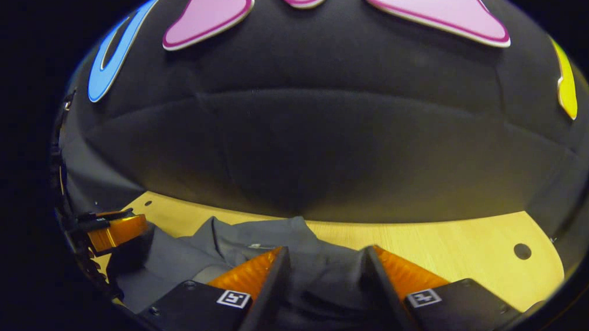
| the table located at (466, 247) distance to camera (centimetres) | 17.1 |
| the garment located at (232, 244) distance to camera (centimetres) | 24.9 |
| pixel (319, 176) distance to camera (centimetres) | 22.0 |
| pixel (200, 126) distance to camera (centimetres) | 20.5 |
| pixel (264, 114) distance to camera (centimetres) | 17.4 |
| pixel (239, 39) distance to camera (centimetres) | 12.3 |
